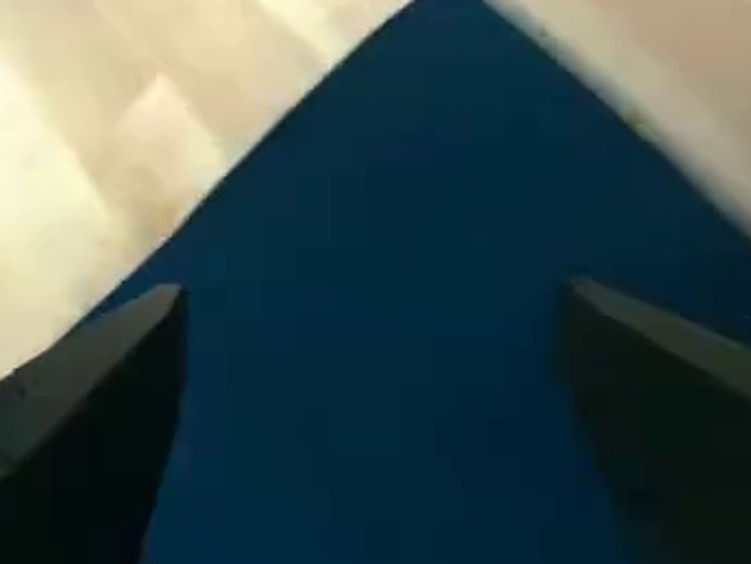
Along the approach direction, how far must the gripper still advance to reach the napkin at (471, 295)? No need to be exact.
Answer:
Around 70 mm
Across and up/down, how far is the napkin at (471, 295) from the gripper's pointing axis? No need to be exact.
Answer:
Right 35 mm; down 37 mm
